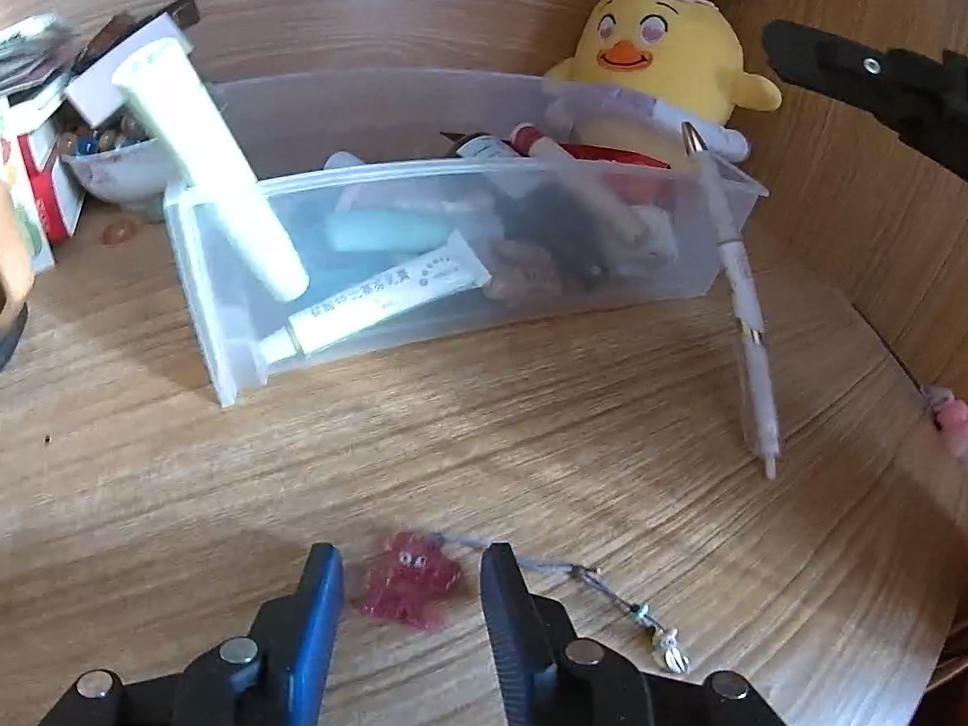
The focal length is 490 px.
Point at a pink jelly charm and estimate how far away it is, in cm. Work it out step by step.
Location: (411, 573)
Opposite edges: (371, 564), (444, 596)
Size in the image = √((444 − 371)² + (596 − 564)²) = 80 px
Real size ≈ 2.2 cm
Distance = focal length × real size / size in the image = 490 × 2.2 / 80 = 13.5 cm
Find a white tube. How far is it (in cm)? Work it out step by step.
Location: (451, 270)
Opposite edges: (265, 362), (475, 255)
Size in the image = √((475 − 265)² + (362 − 255)²) = 236 px
Real size ≈ 8.0 cm
Distance = focal length × real size / size in the image = 490 × 8.0 / 236 = 16.6 cm
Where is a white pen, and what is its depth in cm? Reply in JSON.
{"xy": [754, 363], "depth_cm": 15.2}
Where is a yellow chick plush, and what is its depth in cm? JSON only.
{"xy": [647, 46], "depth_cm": 24.5}
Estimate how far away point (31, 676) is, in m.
0.10
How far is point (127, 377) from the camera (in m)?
0.17
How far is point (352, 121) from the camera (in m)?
0.23
